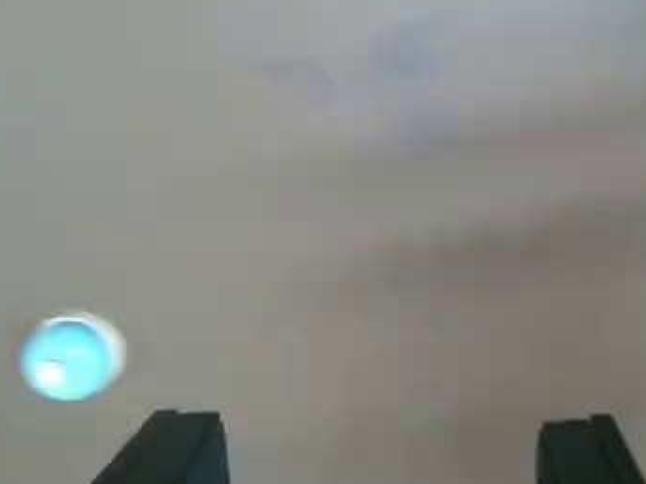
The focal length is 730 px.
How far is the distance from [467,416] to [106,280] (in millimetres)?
286

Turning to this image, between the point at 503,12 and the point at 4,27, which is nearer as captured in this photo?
the point at 503,12

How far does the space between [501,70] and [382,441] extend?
29.0 centimetres

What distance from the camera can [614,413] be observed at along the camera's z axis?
20.59 inches

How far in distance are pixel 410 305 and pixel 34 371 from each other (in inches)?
10.62

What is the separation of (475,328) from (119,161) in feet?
0.920

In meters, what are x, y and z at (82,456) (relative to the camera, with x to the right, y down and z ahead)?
(-0.185, 0.167, 0.617)

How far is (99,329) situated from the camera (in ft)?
1.881

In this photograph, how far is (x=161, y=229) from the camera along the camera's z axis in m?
0.551

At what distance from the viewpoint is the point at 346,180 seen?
514mm

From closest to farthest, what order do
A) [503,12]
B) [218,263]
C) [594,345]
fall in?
[503,12], [594,345], [218,263]

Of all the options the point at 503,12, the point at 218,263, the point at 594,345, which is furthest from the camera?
the point at 218,263

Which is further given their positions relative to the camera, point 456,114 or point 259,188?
point 259,188

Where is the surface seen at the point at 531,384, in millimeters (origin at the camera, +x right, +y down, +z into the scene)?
(154, 106, 529)

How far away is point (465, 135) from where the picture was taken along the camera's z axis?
1.607ft

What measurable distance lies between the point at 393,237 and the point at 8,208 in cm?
28.2

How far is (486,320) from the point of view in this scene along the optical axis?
1.714 ft

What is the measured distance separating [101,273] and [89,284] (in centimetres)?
1.3

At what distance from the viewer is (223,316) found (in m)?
0.561

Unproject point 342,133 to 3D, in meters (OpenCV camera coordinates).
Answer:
(0.015, -0.075, 0.506)

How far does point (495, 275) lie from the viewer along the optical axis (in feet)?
1.679

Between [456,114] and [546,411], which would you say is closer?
[456,114]

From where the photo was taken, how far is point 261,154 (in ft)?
1.710
